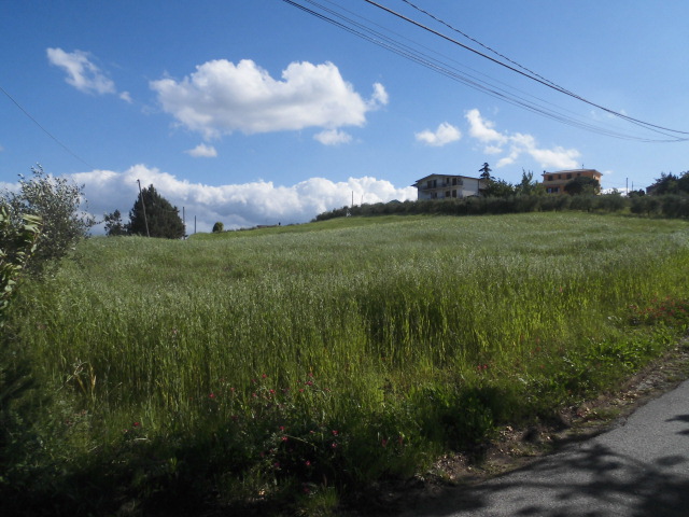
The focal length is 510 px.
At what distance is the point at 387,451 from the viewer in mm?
3809

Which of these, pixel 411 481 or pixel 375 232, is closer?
pixel 411 481

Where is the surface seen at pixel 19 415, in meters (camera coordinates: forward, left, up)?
(3.39, 2.16, -1.04)

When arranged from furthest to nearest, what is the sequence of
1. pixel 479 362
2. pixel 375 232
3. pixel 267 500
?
pixel 375 232 → pixel 479 362 → pixel 267 500

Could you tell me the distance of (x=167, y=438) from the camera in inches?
153

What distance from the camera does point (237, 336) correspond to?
19.3ft

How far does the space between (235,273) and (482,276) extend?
26.7 feet

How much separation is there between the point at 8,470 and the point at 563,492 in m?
3.58

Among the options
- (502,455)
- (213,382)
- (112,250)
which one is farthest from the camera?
(112,250)

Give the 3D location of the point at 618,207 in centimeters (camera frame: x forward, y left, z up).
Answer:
(5125, -2755, 514)

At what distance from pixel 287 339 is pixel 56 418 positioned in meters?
2.74

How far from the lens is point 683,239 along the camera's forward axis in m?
20.5

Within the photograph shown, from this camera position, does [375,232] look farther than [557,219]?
No

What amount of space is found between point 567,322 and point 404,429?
4.42 m

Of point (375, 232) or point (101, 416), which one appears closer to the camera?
point (101, 416)

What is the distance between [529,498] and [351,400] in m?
1.64

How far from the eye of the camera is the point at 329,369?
542cm

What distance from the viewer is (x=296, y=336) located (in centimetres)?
612

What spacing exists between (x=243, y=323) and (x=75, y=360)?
1856 millimetres

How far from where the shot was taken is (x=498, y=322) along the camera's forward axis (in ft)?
23.0

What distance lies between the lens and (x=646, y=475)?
12.0ft

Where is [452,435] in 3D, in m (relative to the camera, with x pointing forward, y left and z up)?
(4.32, -0.92, -1.50)

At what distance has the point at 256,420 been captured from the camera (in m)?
4.02
